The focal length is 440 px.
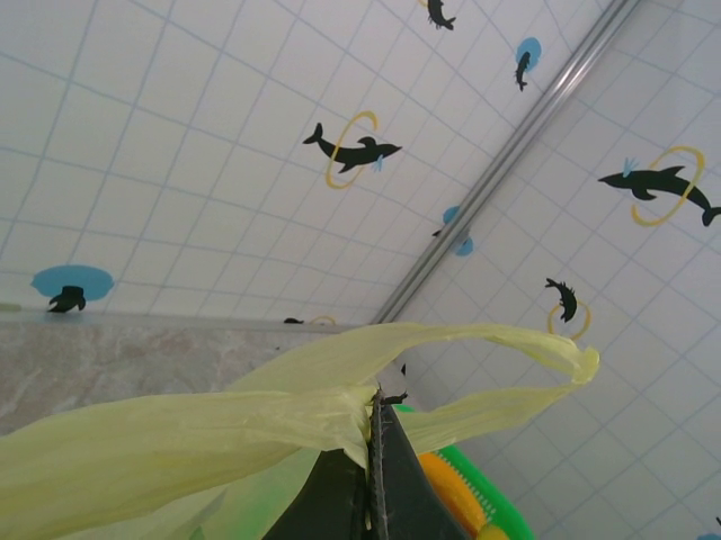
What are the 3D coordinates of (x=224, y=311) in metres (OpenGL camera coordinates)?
(-0.226, -0.065, -0.742)

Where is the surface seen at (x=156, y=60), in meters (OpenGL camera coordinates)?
(-0.209, 0.218, -0.449)

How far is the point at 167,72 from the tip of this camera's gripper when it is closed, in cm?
48.6

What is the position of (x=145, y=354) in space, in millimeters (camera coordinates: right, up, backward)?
(-276, -107, -569)

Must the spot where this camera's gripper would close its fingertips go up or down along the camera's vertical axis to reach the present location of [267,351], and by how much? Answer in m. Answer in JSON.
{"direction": "down", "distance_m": 0.096}

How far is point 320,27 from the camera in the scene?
523 millimetres

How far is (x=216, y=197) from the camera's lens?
594 mm

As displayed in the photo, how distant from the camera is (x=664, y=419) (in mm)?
673

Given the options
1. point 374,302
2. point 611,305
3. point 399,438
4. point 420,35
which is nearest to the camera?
point 399,438

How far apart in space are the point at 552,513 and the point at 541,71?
77.8 centimetres

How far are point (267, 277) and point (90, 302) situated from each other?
261 mm

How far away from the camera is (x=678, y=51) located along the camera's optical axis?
71.6 cm

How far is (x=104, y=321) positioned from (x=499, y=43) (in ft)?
2.344

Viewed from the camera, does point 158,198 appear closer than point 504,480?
Yes

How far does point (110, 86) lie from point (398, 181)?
18.04 inches

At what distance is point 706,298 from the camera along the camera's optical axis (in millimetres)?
657

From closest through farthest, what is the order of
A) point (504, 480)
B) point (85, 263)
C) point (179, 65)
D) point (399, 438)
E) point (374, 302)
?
point (399, 438) → point (179, 65) → point (85, 263) → point (504, 480) → point (374, 302)

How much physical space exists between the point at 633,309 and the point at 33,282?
0.866 m

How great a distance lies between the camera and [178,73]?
1.540 feet

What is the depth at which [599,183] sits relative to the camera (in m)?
0.773

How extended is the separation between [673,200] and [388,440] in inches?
31.96

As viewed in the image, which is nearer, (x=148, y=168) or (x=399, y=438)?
(x=399, y=438)

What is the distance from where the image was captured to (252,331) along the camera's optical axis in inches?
28.99

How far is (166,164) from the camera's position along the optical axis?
527mm

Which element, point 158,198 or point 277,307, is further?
point 277,307

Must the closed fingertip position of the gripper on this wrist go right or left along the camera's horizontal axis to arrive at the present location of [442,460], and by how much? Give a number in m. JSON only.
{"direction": "right", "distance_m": 0.104}

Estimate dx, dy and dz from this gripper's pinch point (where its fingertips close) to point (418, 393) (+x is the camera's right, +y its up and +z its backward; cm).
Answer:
(12.7, -22.9, -86.1)
